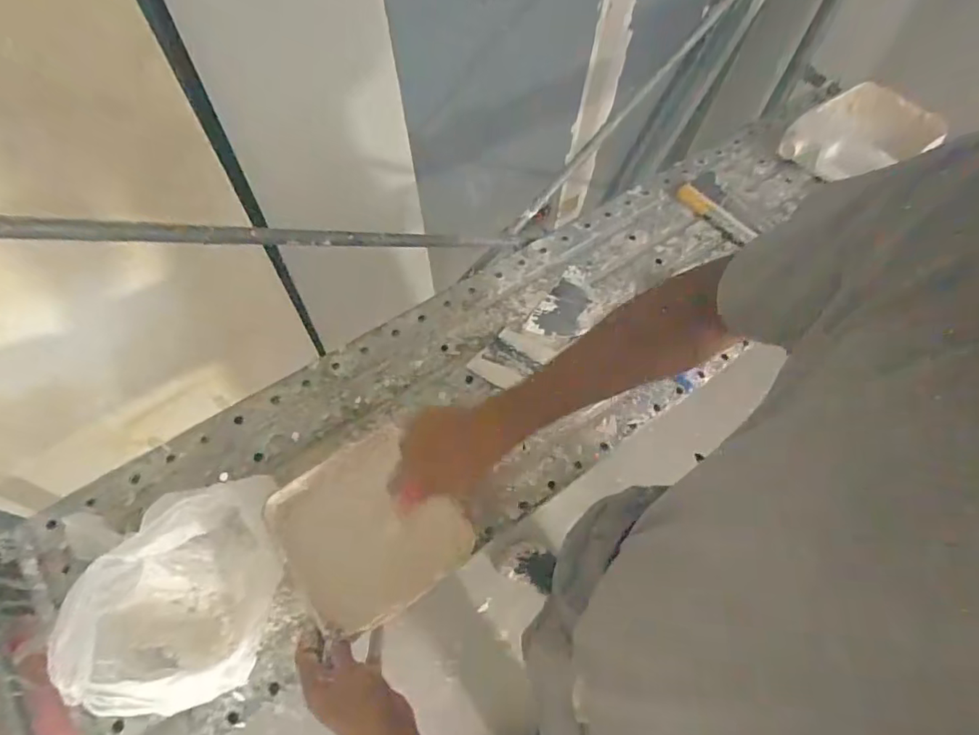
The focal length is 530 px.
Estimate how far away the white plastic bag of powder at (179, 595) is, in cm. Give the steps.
Edges: (167, 493), (167, 716)
Real size ≈ 25.7 cm
Size in the image = 716 - 493 = 223 px
Depth = focal length · real size / size in the image = 530 · 25.7 / 223 = 61.1 cm
